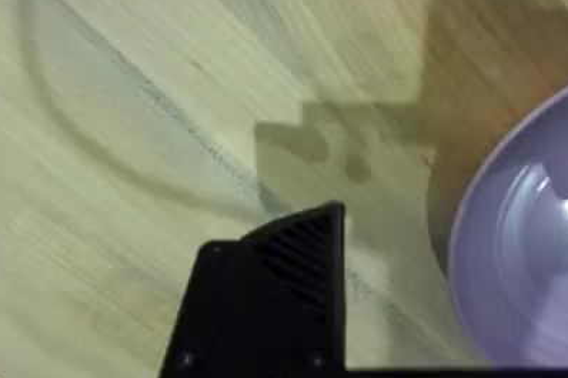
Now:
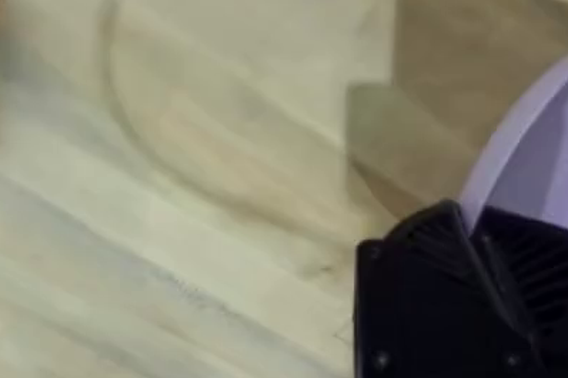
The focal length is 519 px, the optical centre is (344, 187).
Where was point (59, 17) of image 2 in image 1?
out of view
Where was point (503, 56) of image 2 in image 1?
out of view
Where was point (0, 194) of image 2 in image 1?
[70, 38]
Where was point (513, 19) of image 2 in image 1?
out of view
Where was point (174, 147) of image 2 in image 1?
[364, 26]
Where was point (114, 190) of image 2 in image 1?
[249, 72]
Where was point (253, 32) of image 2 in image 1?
out of view
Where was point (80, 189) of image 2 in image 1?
[197, 58]
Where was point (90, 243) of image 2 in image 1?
[190, 143]
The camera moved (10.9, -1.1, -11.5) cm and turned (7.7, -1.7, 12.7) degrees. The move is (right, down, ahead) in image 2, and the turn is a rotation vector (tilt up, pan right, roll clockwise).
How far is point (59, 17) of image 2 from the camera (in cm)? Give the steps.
Match in image 1: out of view, so can't triangulate
Depth ≈ 30.2 cm
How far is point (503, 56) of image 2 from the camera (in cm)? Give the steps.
Match in image 1: out of view, so can't triangulate
Depth ≈ 30.4 cm
